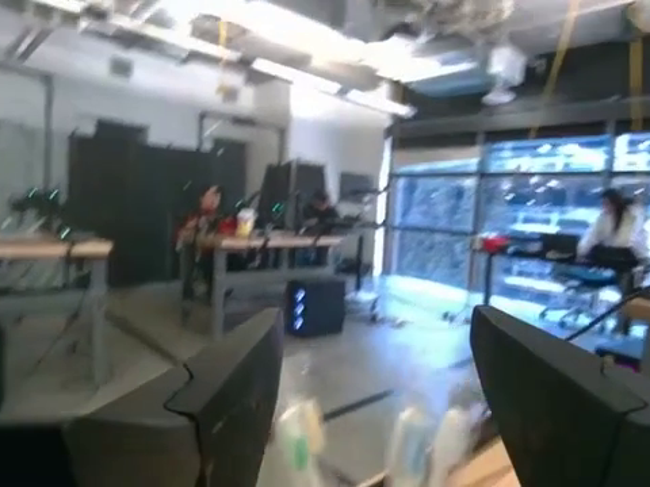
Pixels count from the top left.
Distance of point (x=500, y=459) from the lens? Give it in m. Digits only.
0.5
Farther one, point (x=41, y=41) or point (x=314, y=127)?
point (x=314, y=127)
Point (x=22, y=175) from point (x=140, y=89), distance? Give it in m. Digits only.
1.3
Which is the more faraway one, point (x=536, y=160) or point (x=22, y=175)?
point (x=536, y=160)
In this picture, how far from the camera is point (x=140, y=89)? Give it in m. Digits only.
4.3
